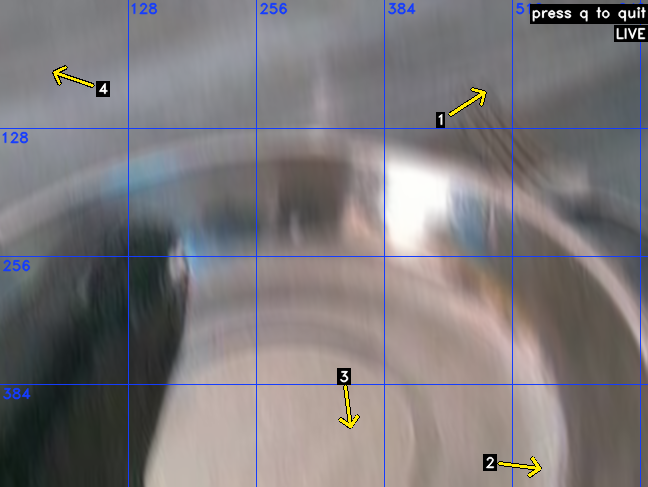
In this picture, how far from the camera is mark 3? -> 18.9 cm
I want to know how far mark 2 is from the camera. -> 17.3 cm
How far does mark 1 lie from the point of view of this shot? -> 31.6 cm
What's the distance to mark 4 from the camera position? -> 34.3 cm
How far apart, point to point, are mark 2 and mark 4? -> 26.2 cm
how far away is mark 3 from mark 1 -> 17.4 cm
